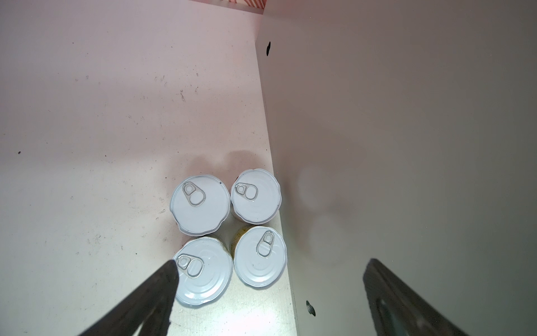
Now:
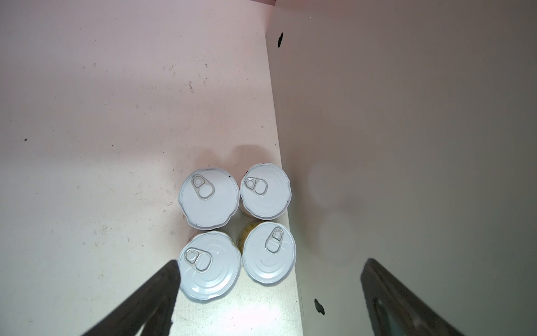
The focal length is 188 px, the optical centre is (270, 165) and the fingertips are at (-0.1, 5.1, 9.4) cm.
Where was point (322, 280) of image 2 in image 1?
[315, 281]
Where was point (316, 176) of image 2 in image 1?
[304, 180]
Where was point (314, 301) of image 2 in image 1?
[306, 303]
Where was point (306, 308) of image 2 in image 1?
[299, 310]
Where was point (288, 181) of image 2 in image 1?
[278, 186]
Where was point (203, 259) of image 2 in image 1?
[195, 264]
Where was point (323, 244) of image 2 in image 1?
[314, 247]
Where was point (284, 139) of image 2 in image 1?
[276, 145]
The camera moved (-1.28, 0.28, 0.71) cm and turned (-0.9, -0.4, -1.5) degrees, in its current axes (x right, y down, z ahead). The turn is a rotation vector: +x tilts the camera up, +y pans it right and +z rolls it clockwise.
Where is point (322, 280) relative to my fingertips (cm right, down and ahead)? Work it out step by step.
Match in image 1: (315, 281)
Lens distortion: small
Corrected for the turn = (315, 281) rotated by (0.9, 0.4, 1.5) degrees = (313, 278)
Parallax in x = 313 - 322 = -9 px, too small to triangulate
Estimated depth ≈ 23.8 cm
Right of the camera ≈ 6.6 cm
Down from the camera ≈ 13.6 cm
Offset = (right, down, depth) - fingertips = (6.6, 13.6, 23.8) - (-0.1, 5.1, 9.4) = (6.7, 8.5, 14.4) cm
Between the fingers? no
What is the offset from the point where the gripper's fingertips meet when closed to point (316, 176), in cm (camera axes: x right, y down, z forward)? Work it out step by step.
Match in image 1: (304, 180)
Lens distortion: small
Corrected for the turn = (304, 180) rotated by (0.9, 0.4, 1.5) degrees = (305, 178)
Parallax in x = 305 - 316 = -11 px
Pixels from centre = 305 - 270 = 35 px
Depth = (focal length × move right - pixels from centre × move ahead) / parallax = (188 × (-1.28) - 35 × 0.71) / (-11) = (-240.64 - 24.85) / (-11) = -265.49 / (-11) = 24.1 cm
Right of the camera = (x - centre x) × depth / focal length = (316 - 270) × 24.1 / 188 = 5.9 cm
Down from the camera = (y - centre y) × depth / focal length = (176 - 165) × 24.1 / 188 = 1.4 cm
Offset = (right, down, depth) - fingertips = (5.9, 1.4, 24.1) - (-0.1, 5.1, 9.4) = (6.0, -3.7, 14.7) cm
Between the fingers? no
